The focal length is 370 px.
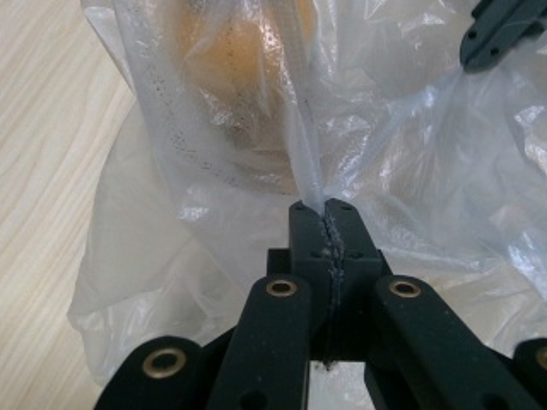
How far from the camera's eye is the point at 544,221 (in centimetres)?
22.3

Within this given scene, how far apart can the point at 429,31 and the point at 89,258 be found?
0.28m

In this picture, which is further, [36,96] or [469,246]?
[36,96]

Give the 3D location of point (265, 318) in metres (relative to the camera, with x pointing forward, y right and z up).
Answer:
(0.064, -0.001, -0.020)

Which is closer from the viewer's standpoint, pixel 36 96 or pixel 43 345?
pixel 43 345

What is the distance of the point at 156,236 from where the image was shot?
245mm

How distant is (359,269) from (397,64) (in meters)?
0.21

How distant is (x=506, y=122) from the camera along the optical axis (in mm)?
244

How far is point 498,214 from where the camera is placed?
22.5 cm

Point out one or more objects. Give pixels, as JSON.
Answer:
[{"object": "bottle", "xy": [252, 52]}]

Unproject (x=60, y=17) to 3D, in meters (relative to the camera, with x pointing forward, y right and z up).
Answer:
(0.321, -0.181, 0.160)

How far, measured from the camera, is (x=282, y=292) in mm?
72

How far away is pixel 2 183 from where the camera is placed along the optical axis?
0.879ft

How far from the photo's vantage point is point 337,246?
8.8 cm

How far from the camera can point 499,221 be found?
0.734 feet

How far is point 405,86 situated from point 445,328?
0.22 metres

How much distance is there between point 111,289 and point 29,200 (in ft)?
0.30
